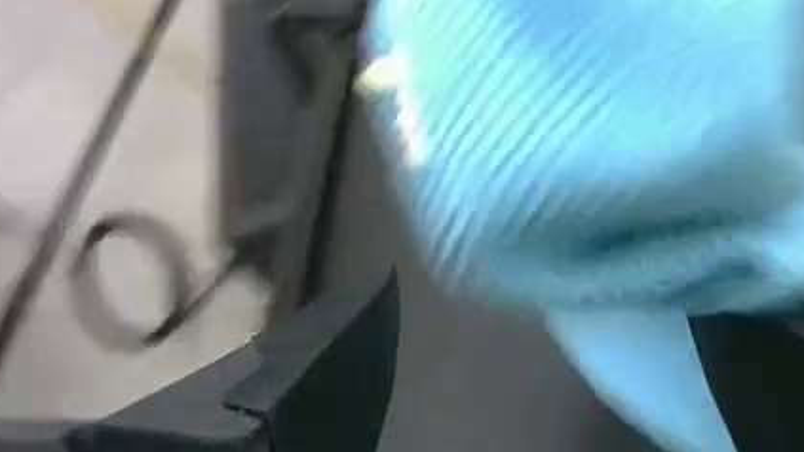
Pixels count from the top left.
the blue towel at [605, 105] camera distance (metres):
0.081
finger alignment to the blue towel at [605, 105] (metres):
right by 0.005, up by 0.039
